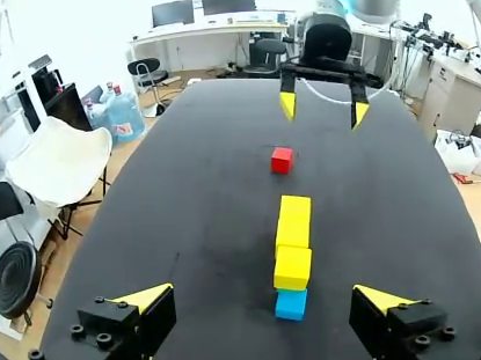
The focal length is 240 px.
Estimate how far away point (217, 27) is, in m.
1.965
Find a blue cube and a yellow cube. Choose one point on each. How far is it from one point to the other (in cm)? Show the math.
Blue cube: pixel (290, 303), depth ≈ 23.8 cm
Yellow cube: pixel (292, 269), depth ≈ 20.5 cm
Gap in the image plane ≈ 4.9 cm
Depth gap = 23.8 − 20.5 = 3.3 cm
Total distance = √(gap in the image plane² + depth gap²) = √(4.9² + 3.3²) = 5.9 cm
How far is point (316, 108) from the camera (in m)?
0.576
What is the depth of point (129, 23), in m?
2.012
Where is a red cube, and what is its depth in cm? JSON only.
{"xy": [282, 159], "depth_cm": 39.5}
